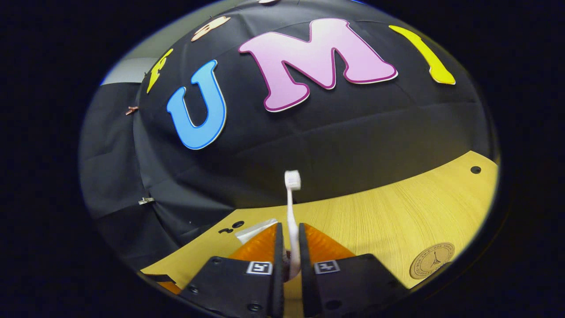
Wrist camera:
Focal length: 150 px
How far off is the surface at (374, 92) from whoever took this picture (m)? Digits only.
0.245
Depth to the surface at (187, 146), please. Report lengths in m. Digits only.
0.463
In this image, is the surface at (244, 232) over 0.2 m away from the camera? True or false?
False.
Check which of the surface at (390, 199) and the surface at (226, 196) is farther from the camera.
surface at (226, 196)
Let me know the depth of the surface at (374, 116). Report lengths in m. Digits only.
0.273
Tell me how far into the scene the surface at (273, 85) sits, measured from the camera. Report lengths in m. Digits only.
0.306
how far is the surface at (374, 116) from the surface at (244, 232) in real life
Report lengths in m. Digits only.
0.362
